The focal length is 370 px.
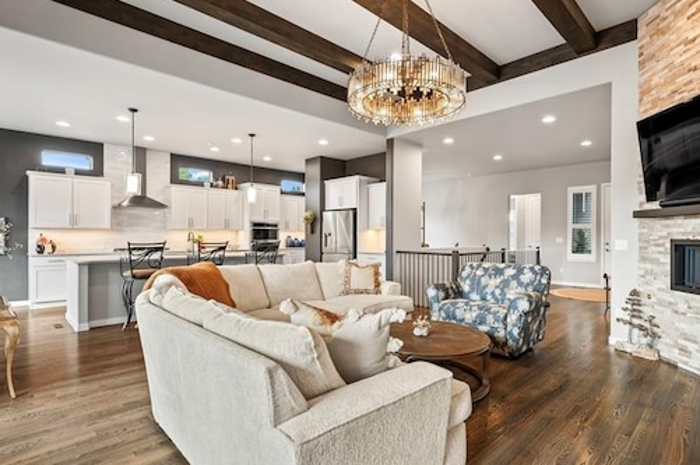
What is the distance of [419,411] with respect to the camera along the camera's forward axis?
4.97 feet

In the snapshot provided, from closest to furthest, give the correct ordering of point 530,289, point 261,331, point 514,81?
point 261,331 → point 530,289 → point 514,81

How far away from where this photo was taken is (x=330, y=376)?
1493mm

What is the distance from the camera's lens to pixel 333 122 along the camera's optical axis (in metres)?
5.64

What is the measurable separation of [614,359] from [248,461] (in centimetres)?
373

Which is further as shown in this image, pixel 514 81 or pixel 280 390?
pixel 514 81

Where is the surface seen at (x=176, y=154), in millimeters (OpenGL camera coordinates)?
(-3656, 1652, -8166)

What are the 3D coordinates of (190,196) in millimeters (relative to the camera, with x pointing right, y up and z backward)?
(-3352, 761, -8118)

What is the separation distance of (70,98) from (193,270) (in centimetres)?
322

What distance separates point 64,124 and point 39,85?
1858 millimetres

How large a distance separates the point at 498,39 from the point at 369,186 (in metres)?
3.66

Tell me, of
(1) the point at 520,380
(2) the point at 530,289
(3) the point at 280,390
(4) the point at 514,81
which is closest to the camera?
(3) the point at 280,390

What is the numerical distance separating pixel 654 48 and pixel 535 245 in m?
6.44

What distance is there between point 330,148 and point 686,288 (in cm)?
580

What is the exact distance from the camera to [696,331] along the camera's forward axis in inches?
126

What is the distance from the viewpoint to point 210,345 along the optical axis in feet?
5.06

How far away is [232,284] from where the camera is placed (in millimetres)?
3966

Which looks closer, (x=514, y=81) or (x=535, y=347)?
(x=535, y=347)

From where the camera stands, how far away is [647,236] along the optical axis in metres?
3.75

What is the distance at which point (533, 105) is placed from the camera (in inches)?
189

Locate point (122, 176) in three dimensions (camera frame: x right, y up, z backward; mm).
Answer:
(-4399, 1077, -7516)

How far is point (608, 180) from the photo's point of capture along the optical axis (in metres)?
7.98

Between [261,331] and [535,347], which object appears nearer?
[261,331]
